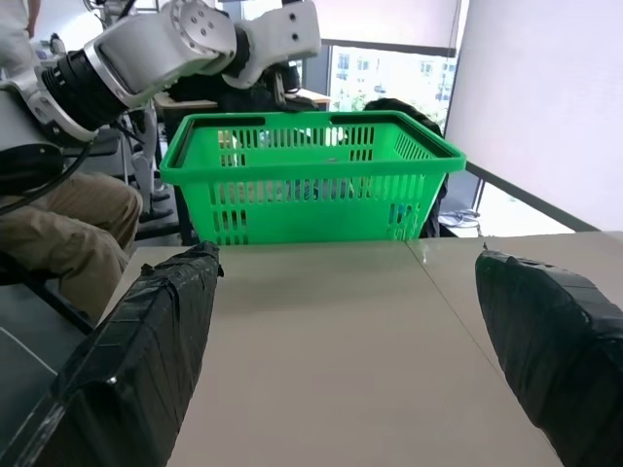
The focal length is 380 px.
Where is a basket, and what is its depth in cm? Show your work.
Pixel: (282, 189)
Edges: (164, 180), (445, 174)
Size in pixels = √((445 - 164)² + (180 - 174)²) = 281 px
Real size ≈ 34.0 cm
Distance = focal length × real size / size in pixels = 380 × 34.0 / 281 = 46.0 cm
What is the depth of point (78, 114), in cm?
29.0
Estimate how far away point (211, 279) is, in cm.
9.5
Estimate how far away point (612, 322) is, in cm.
6.1
